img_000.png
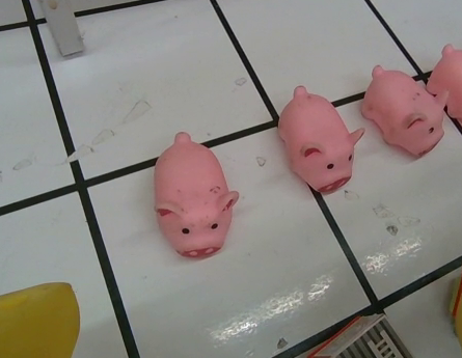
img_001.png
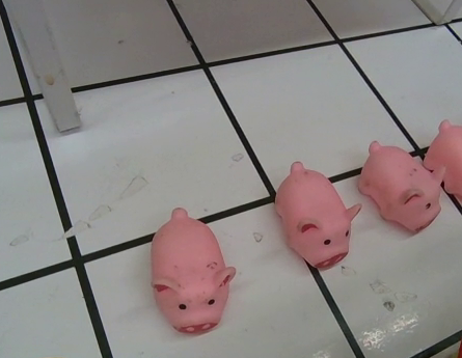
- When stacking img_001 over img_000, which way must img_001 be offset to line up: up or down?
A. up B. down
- A. up
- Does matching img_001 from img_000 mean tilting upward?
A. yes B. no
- A. yes
